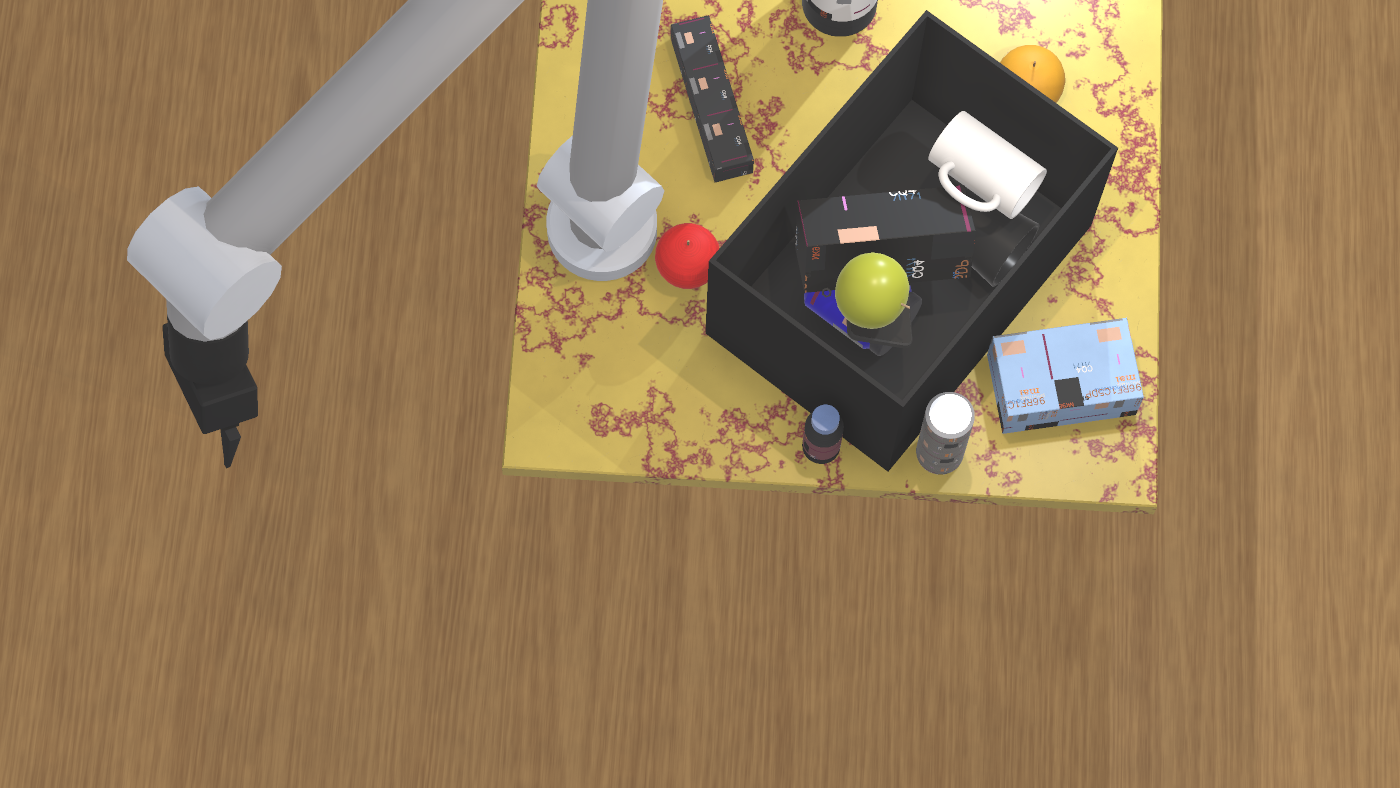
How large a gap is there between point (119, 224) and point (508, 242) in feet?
1.836

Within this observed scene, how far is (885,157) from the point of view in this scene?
357.2cm

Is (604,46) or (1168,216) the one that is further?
(1168,216)

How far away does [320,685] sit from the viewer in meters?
4.250

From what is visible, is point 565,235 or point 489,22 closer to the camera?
point 489,22

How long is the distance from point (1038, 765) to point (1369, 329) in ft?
2.645

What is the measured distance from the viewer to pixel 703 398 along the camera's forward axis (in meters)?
3.476

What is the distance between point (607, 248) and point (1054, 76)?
0.557 meters

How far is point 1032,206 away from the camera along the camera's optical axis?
3555mm

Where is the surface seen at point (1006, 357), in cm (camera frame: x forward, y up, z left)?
(343.1, 4.0, -33.8)

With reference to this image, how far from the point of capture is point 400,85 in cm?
277.3

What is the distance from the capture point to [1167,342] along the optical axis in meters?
4.433

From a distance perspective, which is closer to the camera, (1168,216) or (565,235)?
(565,235)

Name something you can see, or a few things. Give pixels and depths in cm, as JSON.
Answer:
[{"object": "can", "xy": [945, 432], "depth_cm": 332.5}, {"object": "box", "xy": [887, 229], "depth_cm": 335.7}]

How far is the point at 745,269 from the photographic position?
11.282 feet

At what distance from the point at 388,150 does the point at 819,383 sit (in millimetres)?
1331

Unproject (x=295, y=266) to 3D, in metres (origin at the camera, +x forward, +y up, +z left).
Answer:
(4.453, 0.183, 0.579)

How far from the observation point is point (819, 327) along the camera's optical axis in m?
3.502
